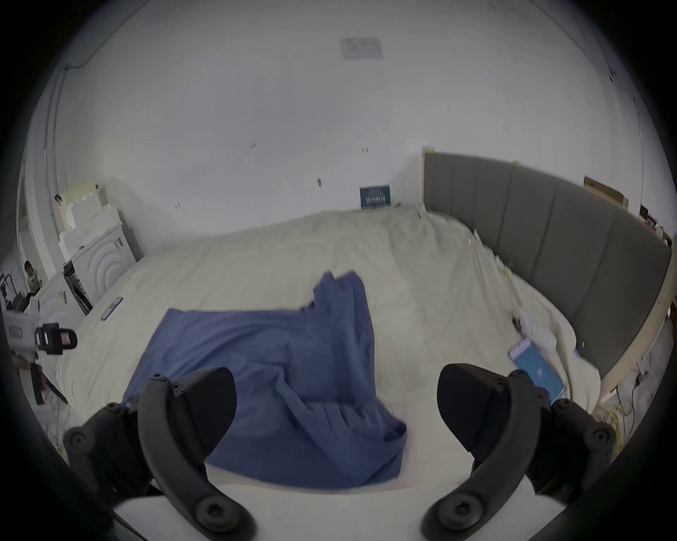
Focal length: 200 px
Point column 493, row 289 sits 40 cm from the camera.
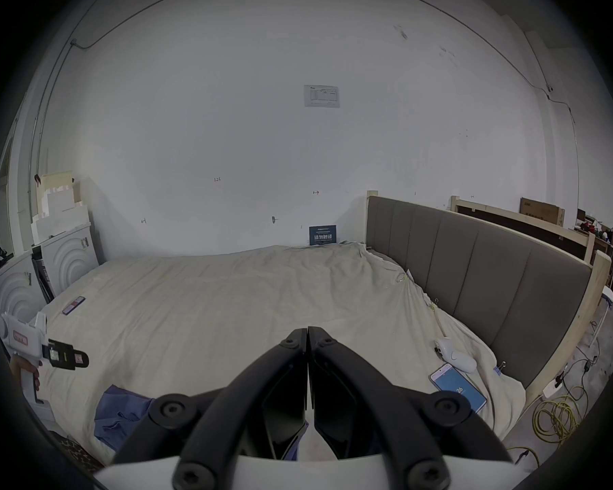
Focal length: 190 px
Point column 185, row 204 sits 109 cm from the camera.
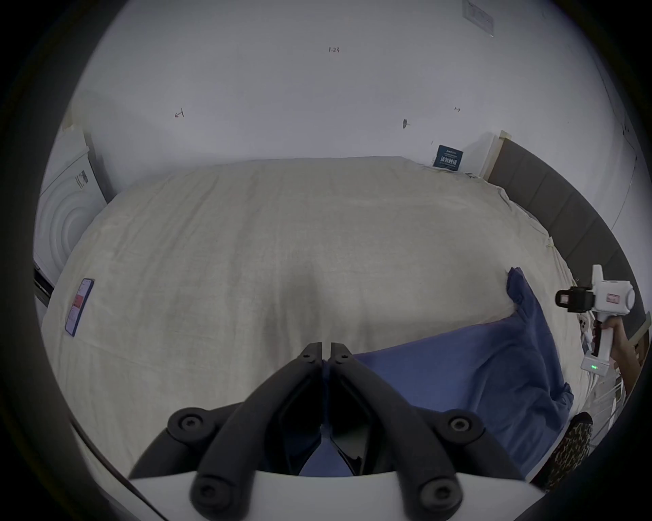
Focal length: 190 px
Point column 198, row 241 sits 34 cm from the camera.
